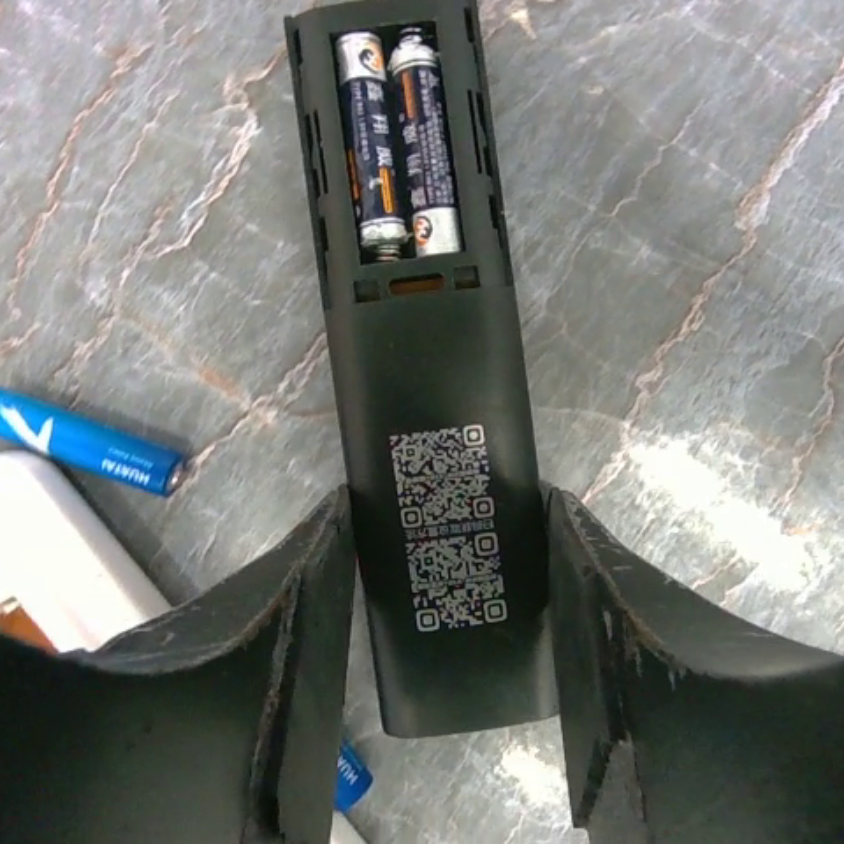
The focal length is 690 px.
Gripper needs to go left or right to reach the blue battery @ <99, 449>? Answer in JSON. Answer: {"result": "left"}
